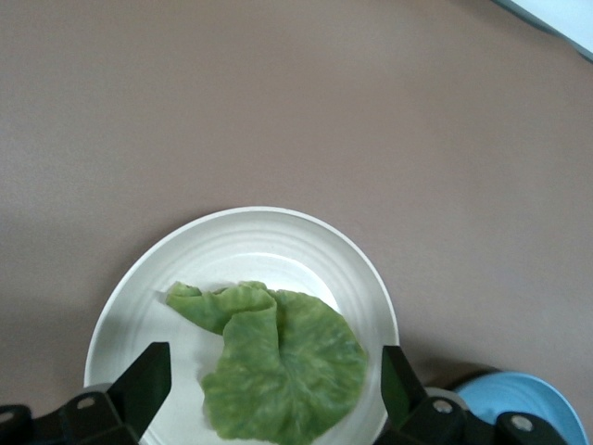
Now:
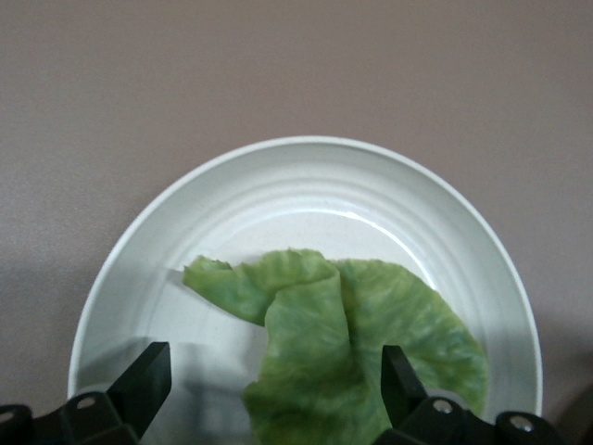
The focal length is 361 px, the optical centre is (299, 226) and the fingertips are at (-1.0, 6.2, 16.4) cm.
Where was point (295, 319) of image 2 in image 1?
[243, 333]
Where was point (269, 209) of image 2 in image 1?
[231, 250]
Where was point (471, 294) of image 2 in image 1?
[364, 317]
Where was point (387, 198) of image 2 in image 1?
[316, 249]
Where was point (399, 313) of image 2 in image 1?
[314, 330]
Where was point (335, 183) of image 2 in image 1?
[281, 235]
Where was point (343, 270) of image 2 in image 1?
[279, 298]
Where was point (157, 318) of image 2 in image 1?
[143, 325]
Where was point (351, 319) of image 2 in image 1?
[281, 332]
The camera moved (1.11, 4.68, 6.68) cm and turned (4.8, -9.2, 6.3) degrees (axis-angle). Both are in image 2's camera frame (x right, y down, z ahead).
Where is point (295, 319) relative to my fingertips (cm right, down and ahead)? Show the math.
Same point in image 1: (243, 333)
Lens distortion: small
Corrected for the turn = (243, 333) rotated by (-4.8, 9.2, -6.3) degrees = (315, 368)
Disparity in y = 368 - 319 = 49 px
Pixels from centre = 368 - 226 = 142 px
Depth = (focal length * move down - pixels from centre * move ahead) / disparity = (361 * 4.68 - 142 * 6.68) / 49 = (1689.48 - 948.56) / 49 = 740.92 / 49 = 15.1 cm
Right of the camera = (x - centre x) * depth / focal length = (295 - 299) * 15.1 / 361 = -0.2 cm
Down from the camera = (y - centre y) * depth / focal length = (319 - 226) * 15.1 / 361 = 3.9 cm
Offset = (right, down, depth) - fingertips = (-0.2, 3.9, 15.1) - (-1.0, 6.2, 16.4) = (0.8, -2.3, -1.3) cm
Would closing now pinch that exact spot? no
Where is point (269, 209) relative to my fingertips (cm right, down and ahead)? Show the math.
Same point in image 1: (231, 250)
Lens distortion: small
Corrected for the turn = (231, 250) rotated by (-4.8, 9.2, -6.3) degrees = (294, 284)
Disparity in y = 284 - 209 = 75 px
Pixels from centre = 284 - 226 = 58 px
Depth = (focal length * move down - pixels from centre * move ahead) / disparity = (361 * 4.68 - 58 * 6.68) / 75 = (1689.48 - 387.44) / 75 = 1302.04 / 75 = 17.4 cm
Right of the camera = (x - centre x) * depth / focal length = (269 - 299) * 17.4 / 361 = -1.4 cm
Down from the camera = (y - centre y) * depth / focal length = (209 - 226) * 17.4 / 361 = -0.8 cm
Offset = (right, down, depth) - fingertips = (-1.4, -0.8, 17.4) - (-1.0, 6.2, 16.4) = (-0.4, -7.0, 1.0) cm
Would closing now pinch that exact spot? no
